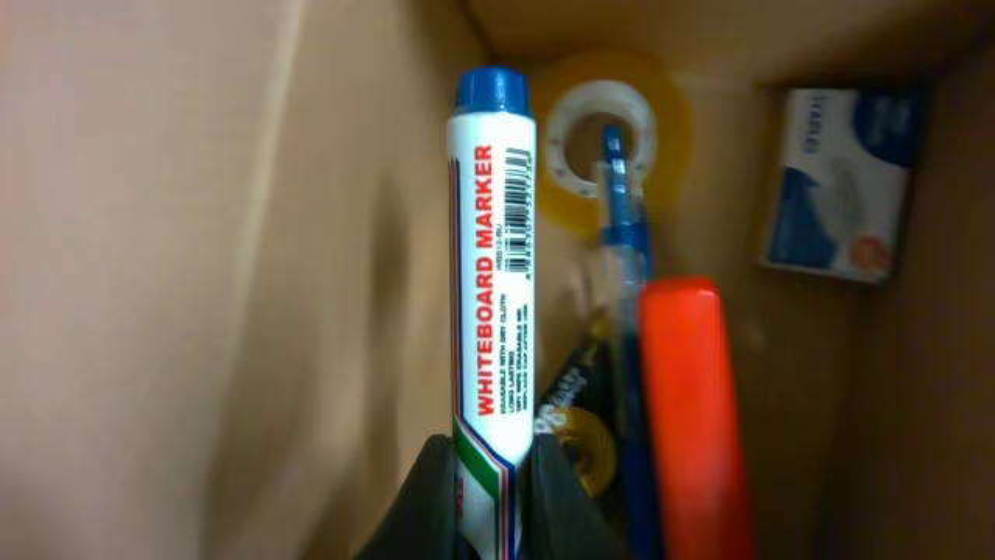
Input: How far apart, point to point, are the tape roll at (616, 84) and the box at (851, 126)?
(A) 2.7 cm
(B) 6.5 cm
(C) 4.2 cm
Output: B
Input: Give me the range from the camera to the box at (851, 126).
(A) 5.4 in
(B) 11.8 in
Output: A
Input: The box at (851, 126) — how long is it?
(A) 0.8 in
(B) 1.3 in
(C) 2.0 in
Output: C
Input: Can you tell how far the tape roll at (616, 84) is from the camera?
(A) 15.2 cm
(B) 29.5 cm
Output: A
